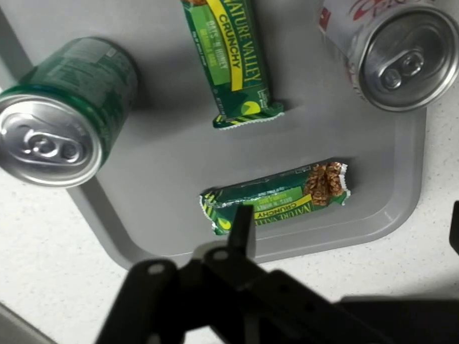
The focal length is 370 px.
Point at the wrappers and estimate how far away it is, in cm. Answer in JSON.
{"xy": [233, 55], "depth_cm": 25.1}
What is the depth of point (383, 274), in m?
0.440
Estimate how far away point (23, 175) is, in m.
0.192
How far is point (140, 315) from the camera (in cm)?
8.7
